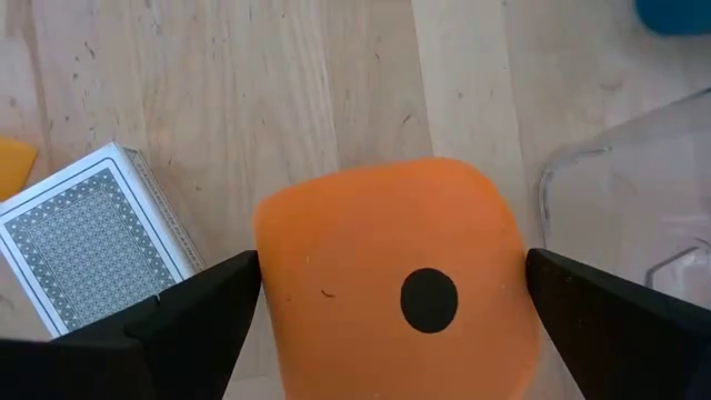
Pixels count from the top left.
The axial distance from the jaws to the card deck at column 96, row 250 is 4.3 centimeters.
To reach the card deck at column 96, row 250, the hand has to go left.
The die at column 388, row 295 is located 1.2 centimeters from the end effector's fingertips.
